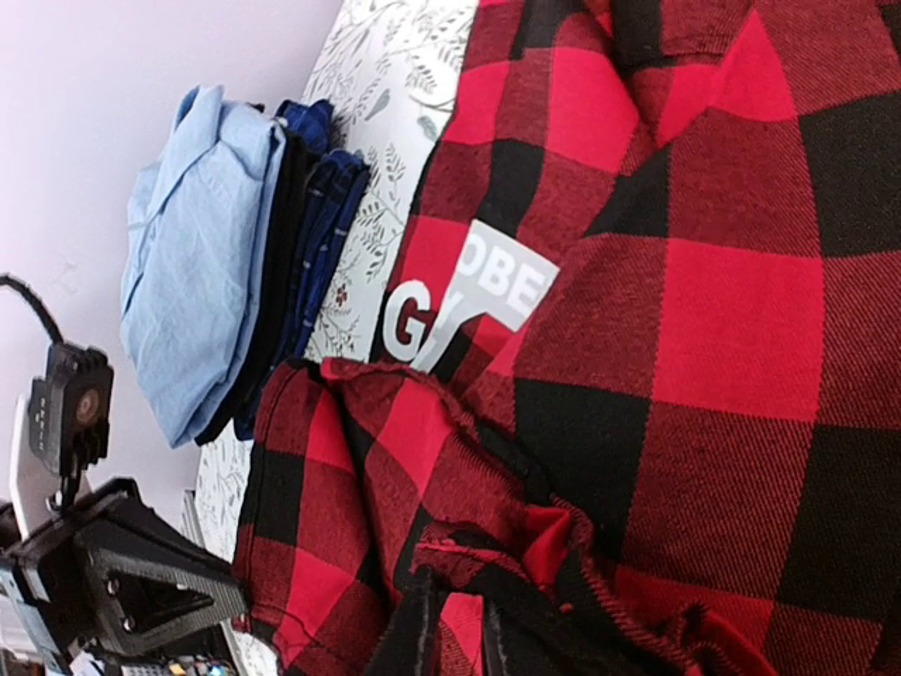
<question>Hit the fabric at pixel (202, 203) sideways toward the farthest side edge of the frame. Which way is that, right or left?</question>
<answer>Right</answer>
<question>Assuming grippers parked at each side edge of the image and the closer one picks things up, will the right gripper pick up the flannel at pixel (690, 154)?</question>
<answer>Yes</answer>
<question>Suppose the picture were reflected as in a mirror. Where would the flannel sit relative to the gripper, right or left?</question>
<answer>Left</answer>
